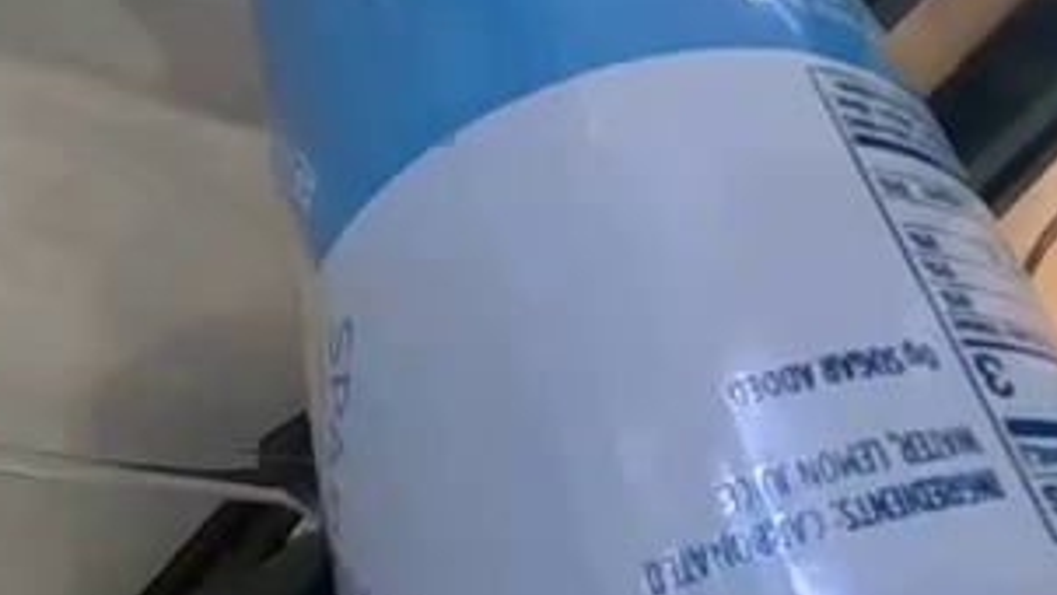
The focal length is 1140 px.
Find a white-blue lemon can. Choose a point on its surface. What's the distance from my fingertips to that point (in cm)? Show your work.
Where the fingertips would meet: at (749, 582), depth ≈ 10.9 cm
White-blue lemon can: at (729, 460), depth ≈ 7.3 cm
Forward = object depth - fingertip depth = 7.3 - 10.9 = -3.6 cm
Right of the fingertips ≈ -0.5 cm
Down from the fingertips ≈ -1.4 cm
Distance = √(forward² + right² + down²) = √((-3.6)² + (-0.5)² + (-1.4)²) = 3.9 cm
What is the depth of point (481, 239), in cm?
8.4
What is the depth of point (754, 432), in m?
0.07
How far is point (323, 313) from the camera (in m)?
0.10
